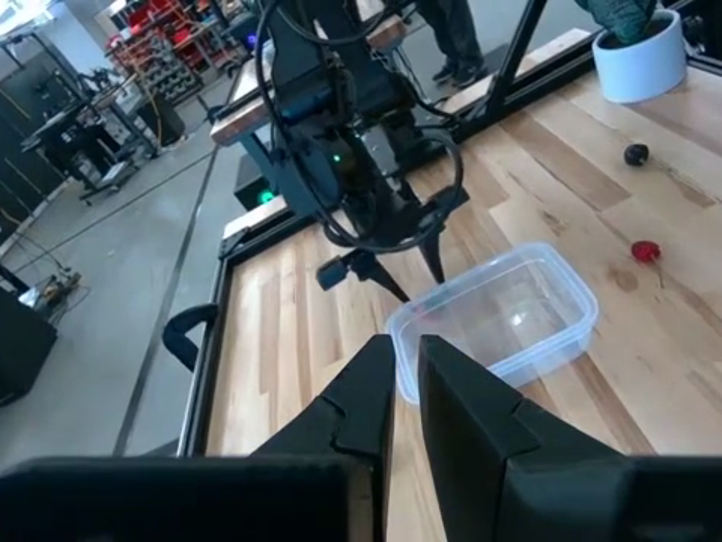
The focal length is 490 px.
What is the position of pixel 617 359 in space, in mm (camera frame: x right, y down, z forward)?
(206, 71, 386)

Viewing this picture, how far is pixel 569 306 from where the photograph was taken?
1.362 ft

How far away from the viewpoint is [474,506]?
69 millimetres

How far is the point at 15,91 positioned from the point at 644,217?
248.00 inches

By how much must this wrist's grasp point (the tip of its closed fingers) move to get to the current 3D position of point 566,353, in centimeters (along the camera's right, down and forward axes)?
(15.9, 4.8, 29.2)

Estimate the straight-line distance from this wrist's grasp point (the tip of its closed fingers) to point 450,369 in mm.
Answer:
24

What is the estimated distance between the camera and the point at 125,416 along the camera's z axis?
2.390 m

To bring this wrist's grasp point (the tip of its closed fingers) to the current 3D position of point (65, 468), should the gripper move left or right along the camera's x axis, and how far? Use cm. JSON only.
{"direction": "left", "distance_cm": 3.3}

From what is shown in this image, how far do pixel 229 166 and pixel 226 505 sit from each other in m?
4.680

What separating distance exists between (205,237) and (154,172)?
2344 mm

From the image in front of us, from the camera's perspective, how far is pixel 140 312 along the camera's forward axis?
3.178 m

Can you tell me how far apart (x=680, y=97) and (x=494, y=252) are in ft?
1.006

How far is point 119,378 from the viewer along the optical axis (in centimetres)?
269.0

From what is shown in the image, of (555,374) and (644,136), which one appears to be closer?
(555,374)

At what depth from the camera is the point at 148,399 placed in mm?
2397

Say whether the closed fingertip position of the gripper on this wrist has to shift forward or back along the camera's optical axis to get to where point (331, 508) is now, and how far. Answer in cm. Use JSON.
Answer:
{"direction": "back", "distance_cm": 7.3}

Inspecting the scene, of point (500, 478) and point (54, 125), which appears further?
point (54, 125)

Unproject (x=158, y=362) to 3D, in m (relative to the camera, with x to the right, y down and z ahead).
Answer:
(-1.078, 0.486, 2.603)

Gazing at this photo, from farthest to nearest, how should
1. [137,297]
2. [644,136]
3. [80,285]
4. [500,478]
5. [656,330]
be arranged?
[80,285]
[137,297]
[644,136]
[656,330]
[500,478]

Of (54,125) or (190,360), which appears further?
(54,125)

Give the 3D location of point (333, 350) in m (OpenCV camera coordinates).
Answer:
(-0.032, 0.092, 0.567)

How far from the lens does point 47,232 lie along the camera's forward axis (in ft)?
17.681

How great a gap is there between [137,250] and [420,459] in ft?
13.416

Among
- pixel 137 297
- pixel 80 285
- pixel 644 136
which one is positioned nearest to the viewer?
pixel 644 136

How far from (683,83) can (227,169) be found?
13.785 feet

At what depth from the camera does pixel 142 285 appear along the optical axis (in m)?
3.476

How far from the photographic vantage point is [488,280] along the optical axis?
1.546 feet
